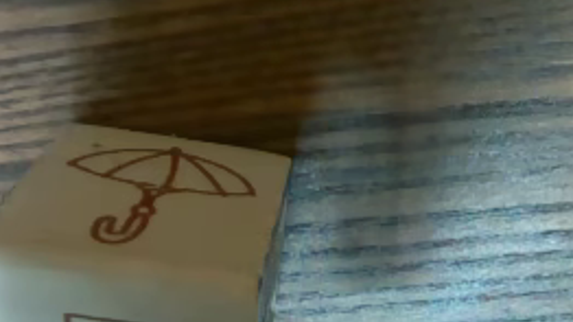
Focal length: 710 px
pixel (499, 288) depth value: 107 millimeters
pixel (550, 277) distance to camera: 105 millimeters
camera depth of pixel (536, 285): 106 millimeters
depth to pixel (250, 29): 93 millimeters
